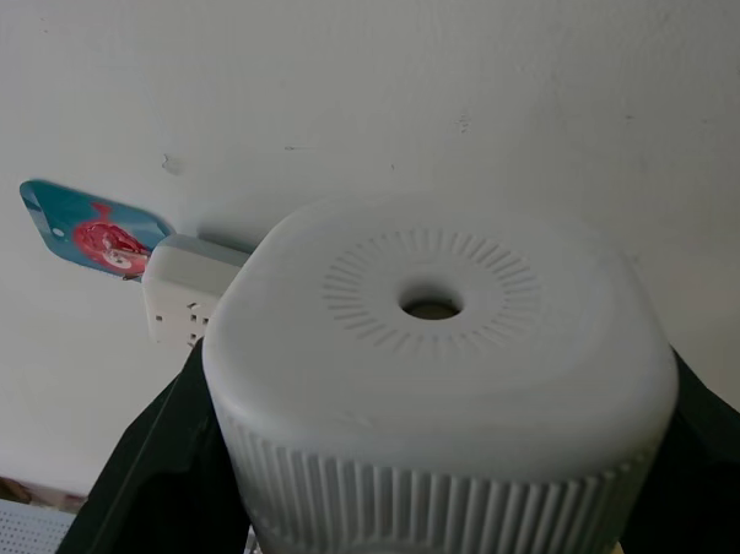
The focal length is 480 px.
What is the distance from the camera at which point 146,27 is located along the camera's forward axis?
0.163 metres

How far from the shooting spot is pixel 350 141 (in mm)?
181

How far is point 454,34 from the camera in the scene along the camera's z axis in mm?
146

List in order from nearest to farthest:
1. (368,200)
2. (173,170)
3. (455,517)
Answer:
(455,517), (368,200), (173,170)

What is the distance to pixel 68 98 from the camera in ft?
0.626

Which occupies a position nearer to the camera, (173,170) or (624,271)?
(624,271)

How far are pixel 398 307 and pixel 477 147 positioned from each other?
124 mm

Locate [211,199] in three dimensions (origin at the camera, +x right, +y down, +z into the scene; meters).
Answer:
(-0.073, -0.036, 0.220)

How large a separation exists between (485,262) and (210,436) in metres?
0.045

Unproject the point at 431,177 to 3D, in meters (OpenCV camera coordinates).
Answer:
(0.024, -0.039, 0.186)

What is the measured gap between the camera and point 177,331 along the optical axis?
9.36 inches

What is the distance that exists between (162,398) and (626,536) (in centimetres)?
7.0

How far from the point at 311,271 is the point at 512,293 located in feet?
0.093

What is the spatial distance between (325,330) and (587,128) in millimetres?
139

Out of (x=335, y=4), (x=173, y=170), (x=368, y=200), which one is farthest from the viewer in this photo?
(x=173, y=170)

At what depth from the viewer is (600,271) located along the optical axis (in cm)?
6.8

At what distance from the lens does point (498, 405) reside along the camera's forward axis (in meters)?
0.054

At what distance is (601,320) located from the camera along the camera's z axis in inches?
2.42

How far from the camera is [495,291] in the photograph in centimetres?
6.6

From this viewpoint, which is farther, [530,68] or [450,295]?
[530,68]

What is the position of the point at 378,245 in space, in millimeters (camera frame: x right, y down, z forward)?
(1, -5, 73)

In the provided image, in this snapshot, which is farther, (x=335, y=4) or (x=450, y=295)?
(x=335, y=4)
